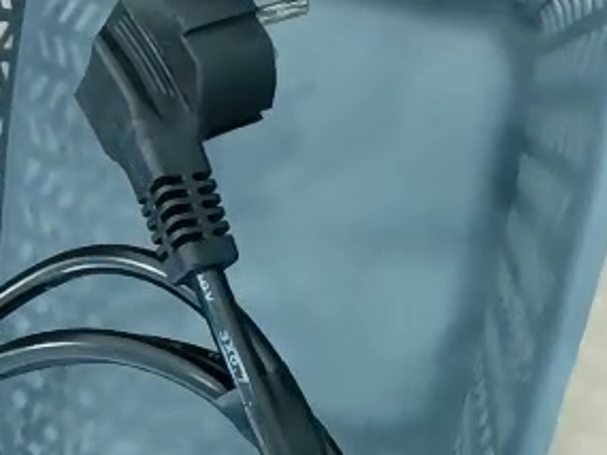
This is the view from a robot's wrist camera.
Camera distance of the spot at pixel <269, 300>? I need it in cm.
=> Maybe 29.6 cm.
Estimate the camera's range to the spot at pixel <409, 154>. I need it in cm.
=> I'd estimate 27.5 cm.
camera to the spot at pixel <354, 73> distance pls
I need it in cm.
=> 27.4 cm, roughly.
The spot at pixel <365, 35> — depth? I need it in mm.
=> Approximately 271 mm.
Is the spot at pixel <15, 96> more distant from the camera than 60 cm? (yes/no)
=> No.
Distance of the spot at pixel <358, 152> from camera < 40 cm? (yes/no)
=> Yes.
